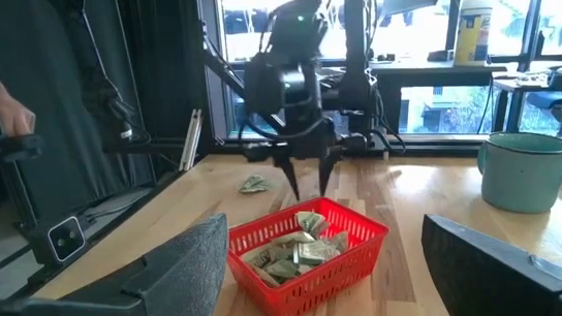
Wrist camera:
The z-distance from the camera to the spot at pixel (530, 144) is 491 millimetres.
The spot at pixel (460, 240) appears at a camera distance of 83 millimetres.
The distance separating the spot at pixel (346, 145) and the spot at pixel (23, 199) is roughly 2369 millimetres.
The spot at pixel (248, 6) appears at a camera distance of 3155 millimetres.
